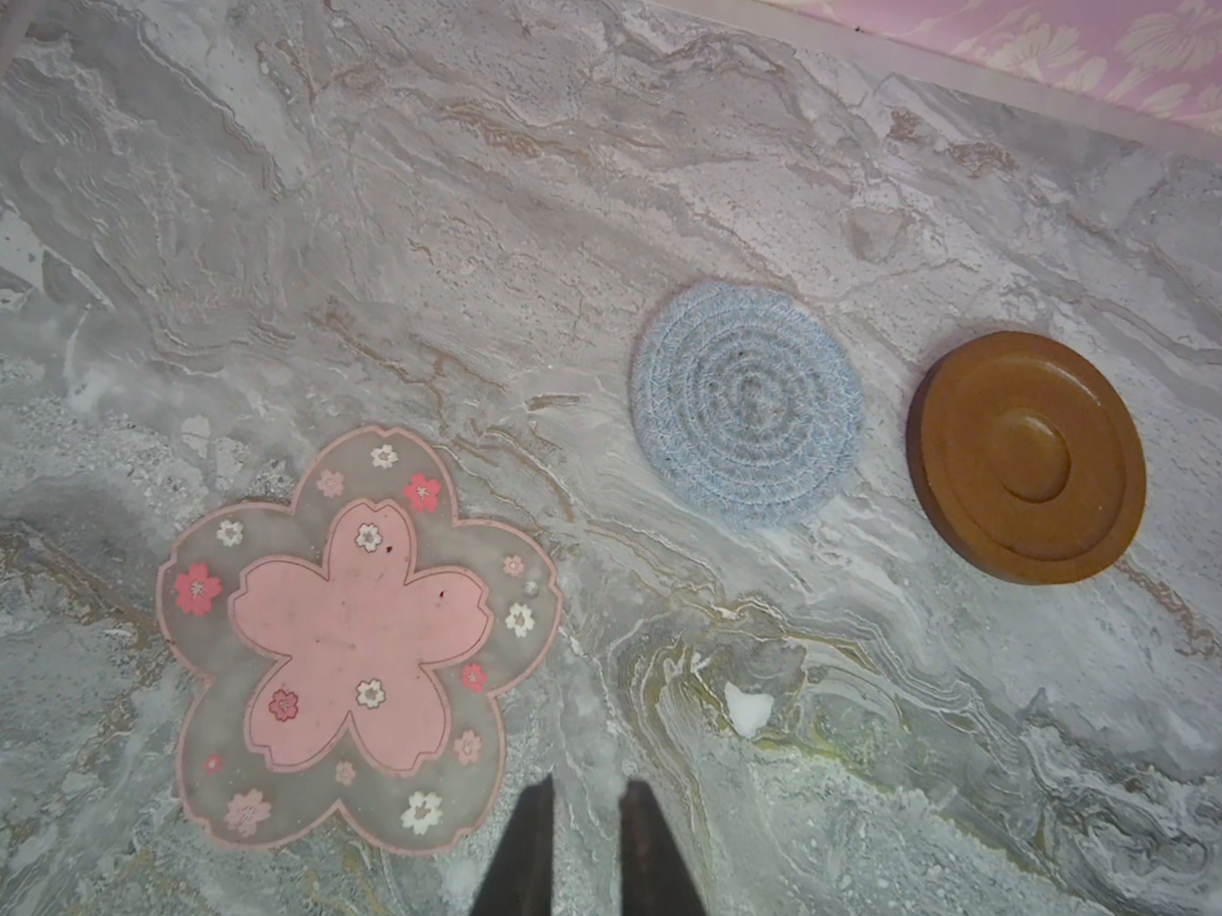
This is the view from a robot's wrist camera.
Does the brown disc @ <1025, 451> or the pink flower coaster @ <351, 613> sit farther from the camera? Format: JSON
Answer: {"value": "brown disc"}
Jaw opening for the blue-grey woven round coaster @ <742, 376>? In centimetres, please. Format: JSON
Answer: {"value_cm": 10.7}
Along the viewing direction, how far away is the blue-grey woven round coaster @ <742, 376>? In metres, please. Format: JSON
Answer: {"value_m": 0.273}
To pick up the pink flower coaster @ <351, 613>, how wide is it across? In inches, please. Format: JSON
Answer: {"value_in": 5.8}
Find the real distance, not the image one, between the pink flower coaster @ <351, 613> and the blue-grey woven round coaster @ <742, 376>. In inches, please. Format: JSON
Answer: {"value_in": 7.5}
